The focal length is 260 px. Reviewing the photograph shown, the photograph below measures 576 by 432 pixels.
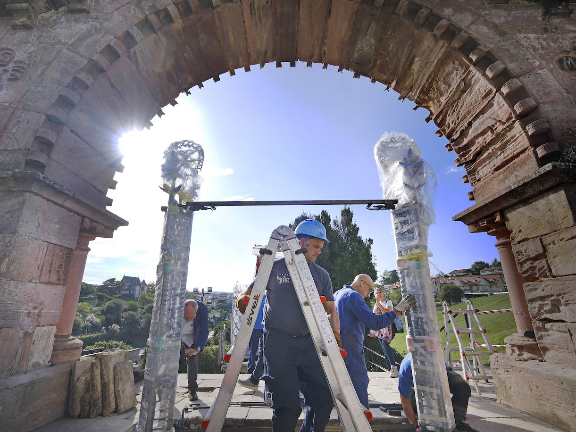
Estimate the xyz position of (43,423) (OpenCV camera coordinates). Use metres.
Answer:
(-2.41, 2.05, 2.57)

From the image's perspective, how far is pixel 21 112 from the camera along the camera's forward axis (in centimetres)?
309

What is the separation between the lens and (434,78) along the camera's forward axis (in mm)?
4397

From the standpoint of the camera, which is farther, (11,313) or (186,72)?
(186,72)

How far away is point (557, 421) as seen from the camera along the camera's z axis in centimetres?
277

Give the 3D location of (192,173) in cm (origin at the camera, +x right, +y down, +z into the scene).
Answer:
(-137, -60, 375)

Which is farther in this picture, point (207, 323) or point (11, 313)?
point (207, 323)

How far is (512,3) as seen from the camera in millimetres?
3836

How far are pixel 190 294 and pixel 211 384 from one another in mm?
40259

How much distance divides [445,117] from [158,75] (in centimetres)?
493

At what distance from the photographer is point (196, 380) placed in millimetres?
4543

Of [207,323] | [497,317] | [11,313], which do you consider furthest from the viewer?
[497,317]

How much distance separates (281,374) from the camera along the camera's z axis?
2.44m

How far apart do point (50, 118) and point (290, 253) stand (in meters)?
3.27

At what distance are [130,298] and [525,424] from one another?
8127 cm

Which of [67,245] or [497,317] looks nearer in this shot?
[67,245]

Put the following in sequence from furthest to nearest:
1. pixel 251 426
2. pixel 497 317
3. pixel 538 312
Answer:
pixel 497 317 > pixel 251 426 > pixel 538 312

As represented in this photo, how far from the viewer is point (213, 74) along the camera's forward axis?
16.3 ft

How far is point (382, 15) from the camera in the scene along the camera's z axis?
4132 millimetres

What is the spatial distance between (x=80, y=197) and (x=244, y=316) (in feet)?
8.45

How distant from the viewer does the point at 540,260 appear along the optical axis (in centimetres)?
293

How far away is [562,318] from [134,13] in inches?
251

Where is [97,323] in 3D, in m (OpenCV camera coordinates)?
(-30.31, 17.12, 41.69)
